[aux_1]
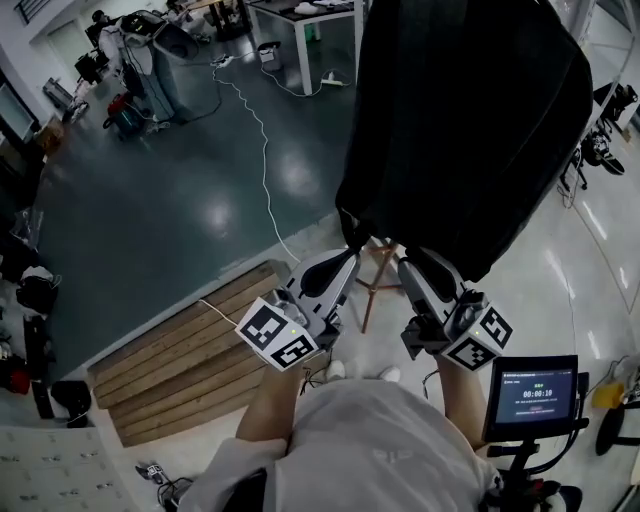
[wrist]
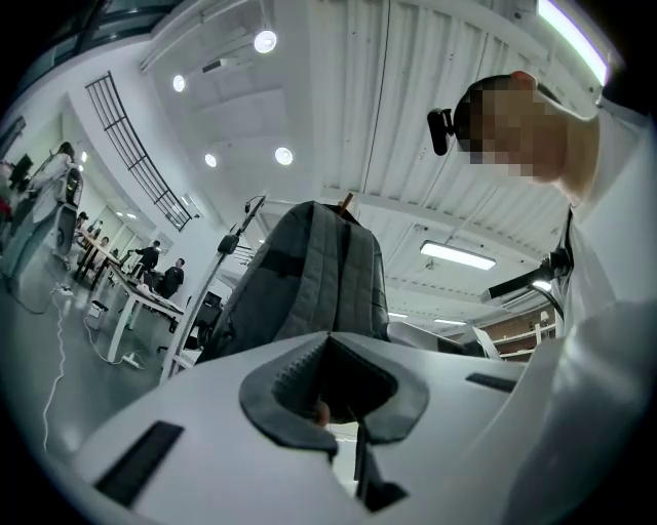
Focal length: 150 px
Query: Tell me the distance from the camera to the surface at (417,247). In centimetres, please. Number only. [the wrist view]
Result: 215
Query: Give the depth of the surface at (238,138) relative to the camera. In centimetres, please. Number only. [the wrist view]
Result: 142
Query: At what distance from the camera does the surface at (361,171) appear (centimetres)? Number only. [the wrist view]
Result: 148
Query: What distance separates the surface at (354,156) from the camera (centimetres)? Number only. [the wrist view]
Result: 135
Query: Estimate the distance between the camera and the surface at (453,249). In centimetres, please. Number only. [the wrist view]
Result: 156
